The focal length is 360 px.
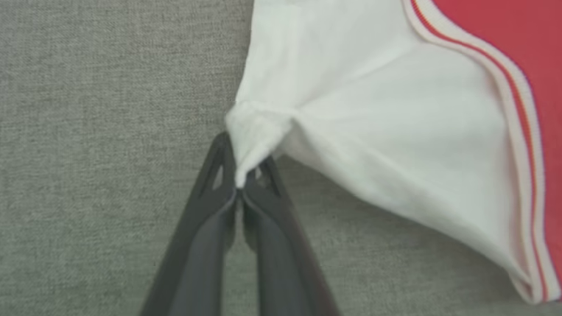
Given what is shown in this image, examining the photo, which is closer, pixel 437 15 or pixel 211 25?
pixel 211 25

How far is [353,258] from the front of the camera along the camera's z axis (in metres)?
0.125

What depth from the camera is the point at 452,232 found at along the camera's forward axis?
131 millimetres

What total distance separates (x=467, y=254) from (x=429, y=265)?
1.7cm

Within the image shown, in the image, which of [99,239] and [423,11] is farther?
[423,11]

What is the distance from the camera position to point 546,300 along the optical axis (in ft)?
0.429

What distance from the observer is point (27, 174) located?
0.344ft

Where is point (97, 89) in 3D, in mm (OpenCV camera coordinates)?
(-64, -24, 117)

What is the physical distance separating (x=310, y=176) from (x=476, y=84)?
0.073 metres

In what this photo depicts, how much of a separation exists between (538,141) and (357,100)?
6.9 cm

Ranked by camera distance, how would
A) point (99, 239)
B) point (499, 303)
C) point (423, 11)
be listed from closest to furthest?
point (99, 239)
point (499, 303)
point (423, 11)

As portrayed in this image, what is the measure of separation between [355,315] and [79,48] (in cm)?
13.0

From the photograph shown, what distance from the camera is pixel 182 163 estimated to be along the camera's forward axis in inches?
4.63

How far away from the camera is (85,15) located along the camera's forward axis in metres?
0.123

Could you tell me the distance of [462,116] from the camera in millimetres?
137

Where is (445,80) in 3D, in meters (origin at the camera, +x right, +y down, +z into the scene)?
(0.062, -0.030, 0.143)

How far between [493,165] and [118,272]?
5.24 inches

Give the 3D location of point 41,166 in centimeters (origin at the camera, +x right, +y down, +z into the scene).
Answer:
(-7.7, 0.3, 10.6)

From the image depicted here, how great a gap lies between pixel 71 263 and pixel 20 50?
0.078m

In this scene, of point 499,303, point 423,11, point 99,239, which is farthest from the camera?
point 423,11

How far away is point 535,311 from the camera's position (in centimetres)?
13.6

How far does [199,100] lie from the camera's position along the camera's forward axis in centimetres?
12.5

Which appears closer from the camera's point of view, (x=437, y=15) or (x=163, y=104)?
(x=163, y=104)
